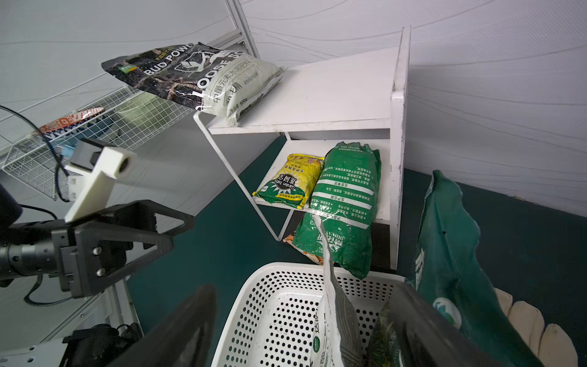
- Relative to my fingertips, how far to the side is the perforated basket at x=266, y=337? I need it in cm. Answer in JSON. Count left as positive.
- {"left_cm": 6.8}
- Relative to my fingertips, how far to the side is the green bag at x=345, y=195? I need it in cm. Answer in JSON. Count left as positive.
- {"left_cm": -7.6}
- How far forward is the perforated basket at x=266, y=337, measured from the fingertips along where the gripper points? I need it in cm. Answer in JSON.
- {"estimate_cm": 18.1}
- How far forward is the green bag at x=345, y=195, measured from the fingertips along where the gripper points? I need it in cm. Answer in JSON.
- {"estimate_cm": 23.4}
